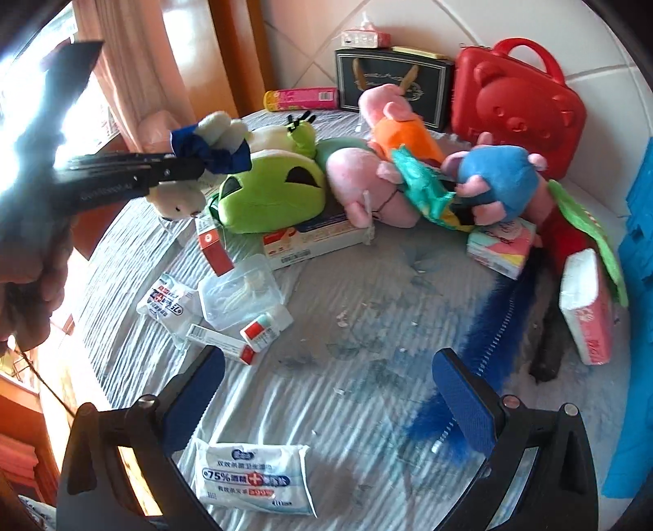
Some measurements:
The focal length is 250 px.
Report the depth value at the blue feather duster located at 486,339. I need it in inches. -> Approximately 8 inches
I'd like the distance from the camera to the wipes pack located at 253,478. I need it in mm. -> Approximately 162 millimetres
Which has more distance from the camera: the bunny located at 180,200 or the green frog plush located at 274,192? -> The green frog plush
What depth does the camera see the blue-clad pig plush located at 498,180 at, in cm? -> Approximately 20 centimetres
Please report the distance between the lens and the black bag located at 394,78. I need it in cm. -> Approximately 42 centimetres
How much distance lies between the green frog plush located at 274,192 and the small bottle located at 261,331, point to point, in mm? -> Approximately 150 millimetres
